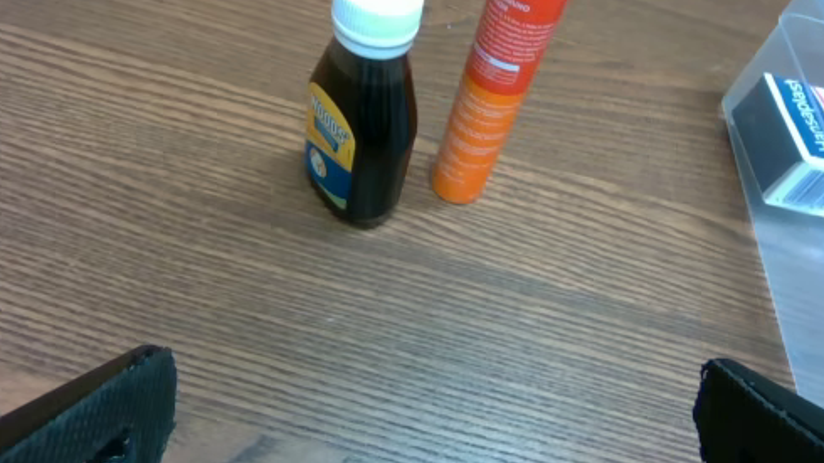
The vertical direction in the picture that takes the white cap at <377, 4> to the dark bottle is down.
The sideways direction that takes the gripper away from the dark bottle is right.
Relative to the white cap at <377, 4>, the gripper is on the right.
